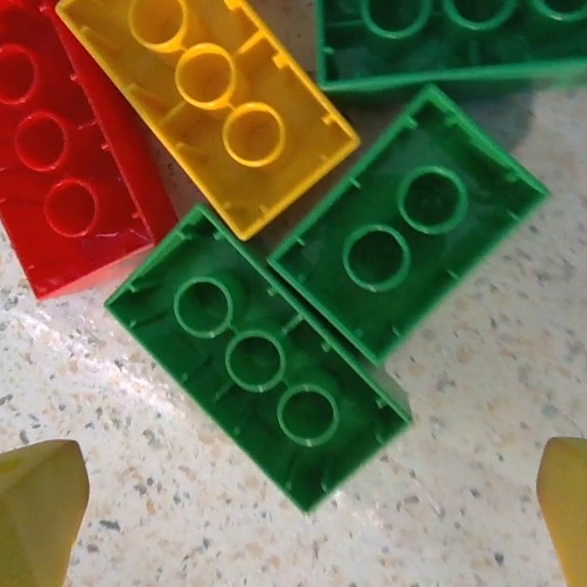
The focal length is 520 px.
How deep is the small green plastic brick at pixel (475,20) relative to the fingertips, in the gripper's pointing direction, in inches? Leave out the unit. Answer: 2.0
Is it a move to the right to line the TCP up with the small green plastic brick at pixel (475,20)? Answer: yes
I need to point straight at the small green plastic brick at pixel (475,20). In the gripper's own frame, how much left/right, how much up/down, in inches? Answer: right: 1.3 / up: 2.8
